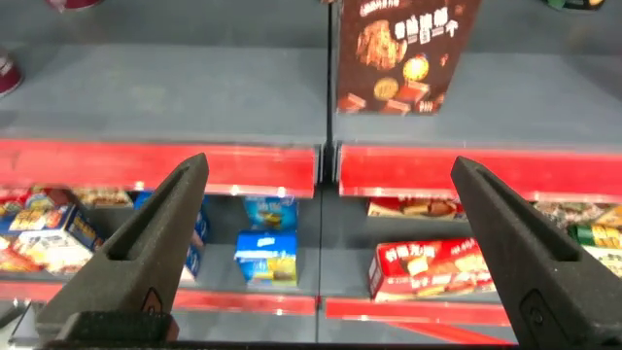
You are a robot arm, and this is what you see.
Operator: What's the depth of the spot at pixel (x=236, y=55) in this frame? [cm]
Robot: Around 34.8 cm.
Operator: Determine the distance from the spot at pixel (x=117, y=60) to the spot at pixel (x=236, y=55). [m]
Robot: Approximately 0.128 m.
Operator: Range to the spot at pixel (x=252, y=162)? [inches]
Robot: Approximately 11.0 in.
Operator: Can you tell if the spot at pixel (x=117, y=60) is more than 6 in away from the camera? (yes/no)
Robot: yes
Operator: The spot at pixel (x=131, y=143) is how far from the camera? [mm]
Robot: Somewhere near 269 mm.
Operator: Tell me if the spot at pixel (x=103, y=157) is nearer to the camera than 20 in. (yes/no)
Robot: yes
